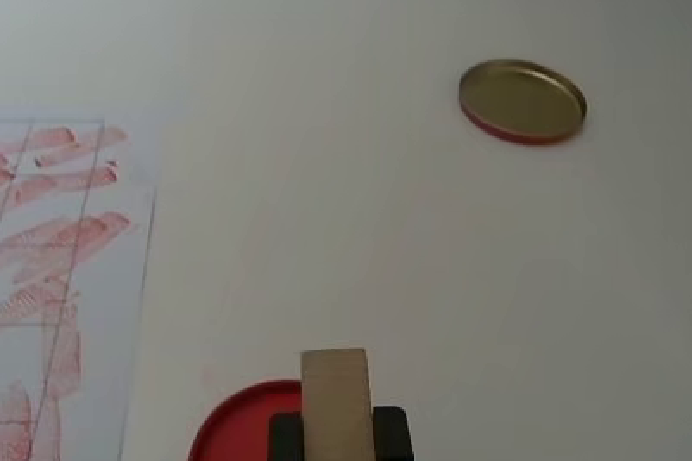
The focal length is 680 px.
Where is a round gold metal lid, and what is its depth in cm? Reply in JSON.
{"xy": [518, 101], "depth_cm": 35.1}
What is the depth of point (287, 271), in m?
0.273
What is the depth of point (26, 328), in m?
0.248
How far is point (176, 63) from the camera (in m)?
0.355
